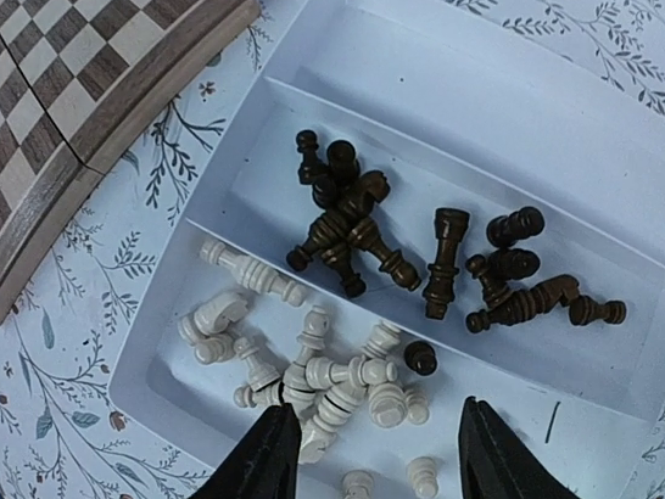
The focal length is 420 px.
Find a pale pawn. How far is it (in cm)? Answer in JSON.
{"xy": [249, 270], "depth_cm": 19.4}
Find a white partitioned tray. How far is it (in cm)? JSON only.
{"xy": [479, 122], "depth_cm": 22.5}
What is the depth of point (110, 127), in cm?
19.8
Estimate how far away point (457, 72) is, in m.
0.230
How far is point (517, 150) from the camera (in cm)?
22.3
